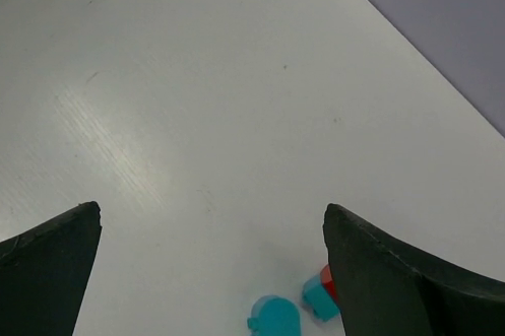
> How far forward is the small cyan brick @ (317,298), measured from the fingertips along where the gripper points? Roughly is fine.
6 cm
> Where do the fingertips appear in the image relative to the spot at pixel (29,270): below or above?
above
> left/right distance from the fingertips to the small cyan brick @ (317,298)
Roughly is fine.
9 cm to the right
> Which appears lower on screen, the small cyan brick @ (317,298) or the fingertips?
the small cyan brick @ (317,298)
